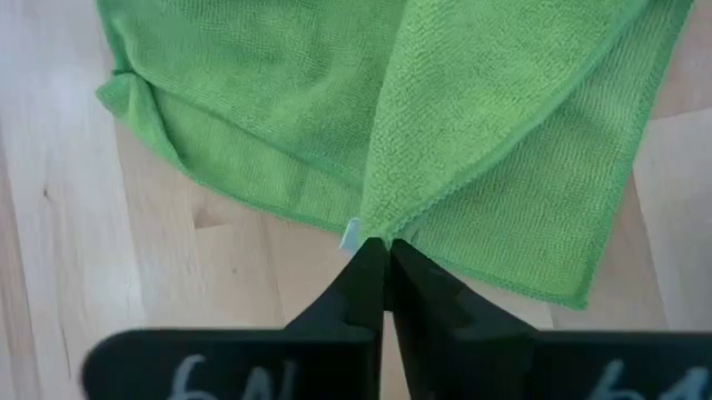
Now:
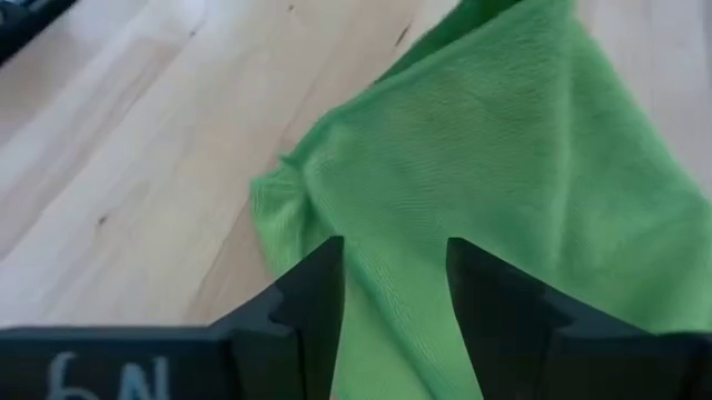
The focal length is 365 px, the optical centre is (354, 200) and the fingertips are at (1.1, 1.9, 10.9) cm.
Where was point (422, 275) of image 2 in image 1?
[248, 78]
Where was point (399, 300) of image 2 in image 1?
[243, 110]
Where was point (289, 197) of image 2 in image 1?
[128, 87]
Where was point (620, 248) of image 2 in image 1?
out of view
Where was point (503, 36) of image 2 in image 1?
out of view
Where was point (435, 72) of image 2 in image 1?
out of view
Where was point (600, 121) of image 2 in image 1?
out of view
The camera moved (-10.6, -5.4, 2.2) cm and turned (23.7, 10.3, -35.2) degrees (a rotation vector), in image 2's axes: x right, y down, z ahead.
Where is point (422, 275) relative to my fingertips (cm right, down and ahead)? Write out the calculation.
In image 1: (248, 78)
Lens distortion: small
With the camera's turn undone = (248, 78) rotated by (-23.7, -10.3, 35.2) degrees = (233, 166)
Parallax in x = 233 − 422 = -189 px
Pixels from centre = 233 − 354 = -121 px
Depth = (focal length × move right − pixels from centre × move ahead) / parallax = (365 × (-10.6) − (-121) × 2.2) / (-189) = (-3869 − (-266.2)) / (-189) = -3602.8 / (-189) = 19.1 cm
Right of the camera = (x − centre x) × depth / focal length = (422 − 354) × 19.1 / 365 = 3.6 cm
Down from the camera = (y − centre y) × depth / focal length = (275 − 200) × 19.1 / 365 = 3.9 cm
Offset = (right, down, depth) − fingertips = (3.6, 3.9, 19.1) − (1.1, 1.9, 10.9) = (2.5, 2.0, 8.2) cm
Would closing now pinch that exact spot? no
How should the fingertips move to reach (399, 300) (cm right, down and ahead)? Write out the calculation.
In image 1: (243, 110)
Lens distortion: small
With the camera's turn undone = (243, 110) rotated by (-23.7, -10.3, 35.2) degrees = (207, 185)
Parallax in x = 207 − 399 = -192 px
Pixels from centre = 207 − 354 = -147 px
Depth = (focal length × move right − pixels from centre × move ahead) / parallax = (365 × (-10.6) − (-147) × 2.2) / (-192) = (-3869 − (-323.4)) / (-192) = -3545.6 / (-192) = 18.5 cm
Right of the camera = (x − centre x) × depth / focal length = (399 − 354) × 18.5 / 365 = 2.3 cm
Down from the camera = (y − centre y) × depth / focal length = (300 − 200) × 18.5 / 365 = 5.1 cm
Offset = (right, down, depth) − fingertips = (2.3, 5.1, 18.5) − (1.1, 1.9, 10.9) = (1.2, 3.2, 7.6) cm
Would closing now pinch that exact spot? no
